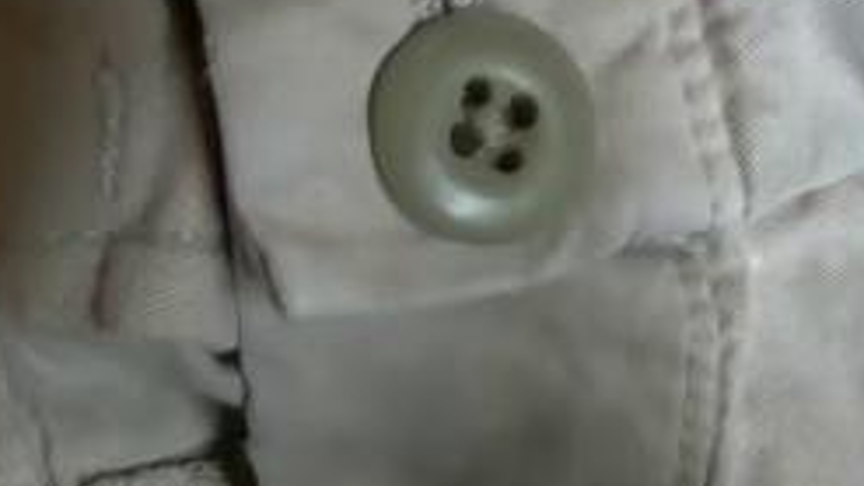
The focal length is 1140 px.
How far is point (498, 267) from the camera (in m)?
0.09
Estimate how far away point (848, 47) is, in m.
0.09
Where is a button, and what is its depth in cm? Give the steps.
Location: (477, 113)
Endpoints: (480, 8), (480, 243)
Size in pixels = 243 − 8 = 235 px
Physical size ≈ 1.7 cm
Depth = focal length × physical size / size in pixels = 1140 × 1.7 / 235 = 8.2 cm
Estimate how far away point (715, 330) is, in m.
0.10
